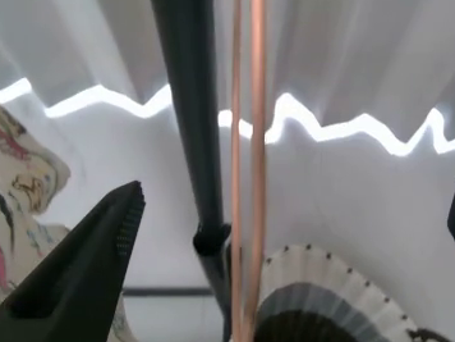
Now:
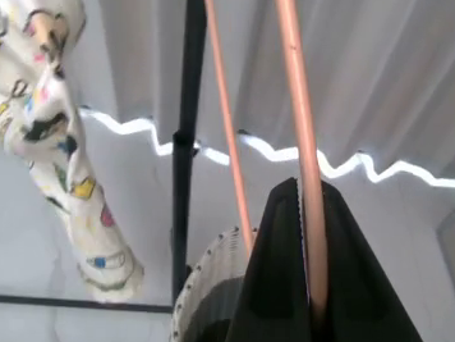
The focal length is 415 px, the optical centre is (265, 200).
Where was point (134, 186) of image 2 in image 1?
[166, 155]
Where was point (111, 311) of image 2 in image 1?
[161, 300]
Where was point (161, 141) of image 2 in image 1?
hidden
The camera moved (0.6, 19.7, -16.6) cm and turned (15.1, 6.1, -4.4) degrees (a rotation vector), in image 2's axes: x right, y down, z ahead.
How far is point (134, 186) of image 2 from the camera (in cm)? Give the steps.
Same point in image 1: (166, 155)
Lens distortion: small
Without the rotation = (166, 155) rotated by (-15.1, -6.1, 4.4) degrees = (117, 256)
Shift in y = 256 - 186 = 70 px
Pixels from centre = 256 - 200 = 56 px
Depth = (focal length · move down - pixels from centre · move ahead) / shift = (415 · 19.7 - 56 · (-16.6)) / 70 = (8175.5 - (-929.6)) / 70 = 9105.1 / 70 = 130.1 cm
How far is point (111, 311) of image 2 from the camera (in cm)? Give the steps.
Same point in image 1: (161, 300)
Lens distortion: small
Without the rotation = (161, 300) rotated by (-15.1, -6.1, 4.4) degrees = (85, 421)
Shift in y = 421 - 311 = 110 px
Pixels from centre = 421 - 200 = 221 px
Depth = (focal length · move down - pixels from centre · move ahead) / shift = (415 · 19.7 - 221 · (-16.6)) / 110 = (8175.5 - (-3668.6)) / 110 = 11844.1 / 110 = 107.7 cm
